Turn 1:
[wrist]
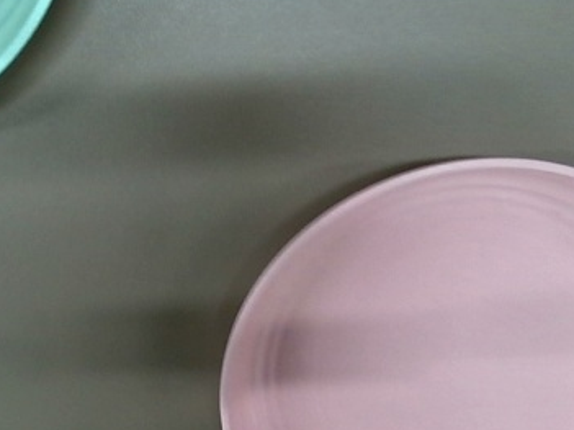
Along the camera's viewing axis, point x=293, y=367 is 265 millimetres out.
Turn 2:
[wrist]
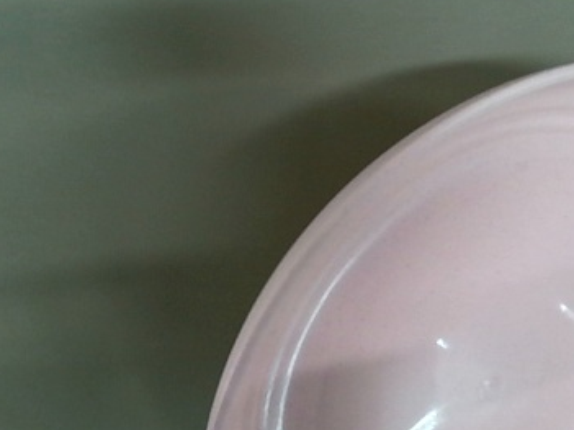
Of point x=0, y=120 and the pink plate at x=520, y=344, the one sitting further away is point x=0, y=120.
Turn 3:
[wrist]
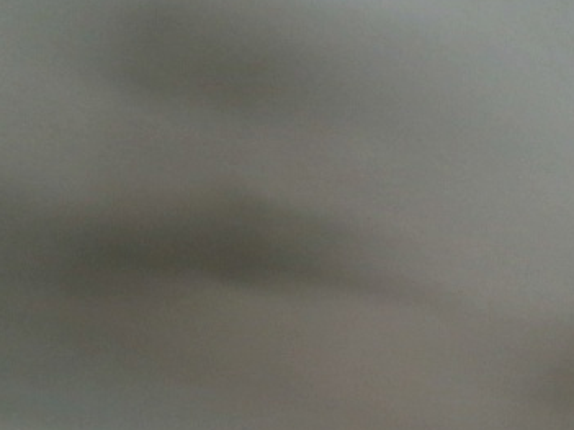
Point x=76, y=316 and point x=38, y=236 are 45 millimetres apart.
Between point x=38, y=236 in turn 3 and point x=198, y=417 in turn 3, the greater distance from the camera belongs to point x=198, y=417 in turn 3.
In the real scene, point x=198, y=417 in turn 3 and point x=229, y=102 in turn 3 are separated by 171 millimetres, point to point.
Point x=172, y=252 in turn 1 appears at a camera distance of 253 millimetres.
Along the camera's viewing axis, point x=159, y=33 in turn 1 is 231 millimetres out.
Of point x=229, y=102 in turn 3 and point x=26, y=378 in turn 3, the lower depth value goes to point x=229, y=102 in turn 3.
